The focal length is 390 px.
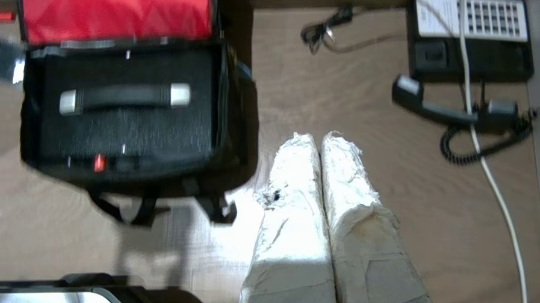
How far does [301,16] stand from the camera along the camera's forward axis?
0.776m

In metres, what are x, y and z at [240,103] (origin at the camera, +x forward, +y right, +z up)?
(0.654, -0.048, 0.080)

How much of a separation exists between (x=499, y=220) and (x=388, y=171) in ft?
0.682

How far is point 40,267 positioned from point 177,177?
34.6 centimetres

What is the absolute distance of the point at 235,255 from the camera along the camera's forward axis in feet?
2.222

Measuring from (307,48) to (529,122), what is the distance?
416mm

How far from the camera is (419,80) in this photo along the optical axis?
713mm

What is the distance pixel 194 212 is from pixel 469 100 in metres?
0.532

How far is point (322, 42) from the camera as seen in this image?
762 millimetres

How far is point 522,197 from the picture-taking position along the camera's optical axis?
0.659 meters

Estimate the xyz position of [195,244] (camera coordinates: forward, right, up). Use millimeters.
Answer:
(687, -131, -165)

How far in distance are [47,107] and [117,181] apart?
0.157 metres

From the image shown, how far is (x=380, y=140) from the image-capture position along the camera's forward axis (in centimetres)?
70.7

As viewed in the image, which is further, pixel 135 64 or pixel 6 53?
pixel 6 53

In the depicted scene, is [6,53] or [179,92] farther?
[6,53]

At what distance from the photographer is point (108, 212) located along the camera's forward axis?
25.67 inches

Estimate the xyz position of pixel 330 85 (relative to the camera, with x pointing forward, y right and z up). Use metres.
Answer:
(0.740, 0.116, 0.124)

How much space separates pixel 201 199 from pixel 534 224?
0.583 meters

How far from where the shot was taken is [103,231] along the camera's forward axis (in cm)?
70.5

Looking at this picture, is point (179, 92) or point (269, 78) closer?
point (179, 92)

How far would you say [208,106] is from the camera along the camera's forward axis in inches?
23.12
